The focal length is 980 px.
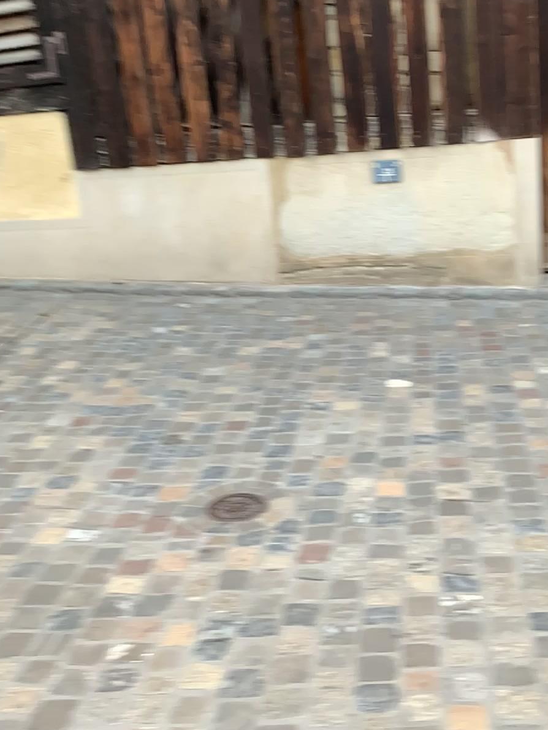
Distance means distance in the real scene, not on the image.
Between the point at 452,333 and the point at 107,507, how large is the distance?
203cm

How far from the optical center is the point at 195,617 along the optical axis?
251cm

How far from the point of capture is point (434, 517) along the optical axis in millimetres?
2866

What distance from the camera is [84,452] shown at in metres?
3.57

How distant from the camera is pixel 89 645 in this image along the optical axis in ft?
8.03

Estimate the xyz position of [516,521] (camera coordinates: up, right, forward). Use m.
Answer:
(-0.45, 0.69, 2.78)

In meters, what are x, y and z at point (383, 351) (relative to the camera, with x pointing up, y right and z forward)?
(0.06, 0.49, 4.37)

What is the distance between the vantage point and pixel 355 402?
3.81m

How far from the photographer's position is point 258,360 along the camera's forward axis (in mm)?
4370

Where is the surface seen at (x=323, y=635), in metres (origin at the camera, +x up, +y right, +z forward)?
(-0.65, 0.12, 2.37)

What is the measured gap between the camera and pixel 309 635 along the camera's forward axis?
238cm

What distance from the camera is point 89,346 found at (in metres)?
4.70

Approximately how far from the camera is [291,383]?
4.07 metres
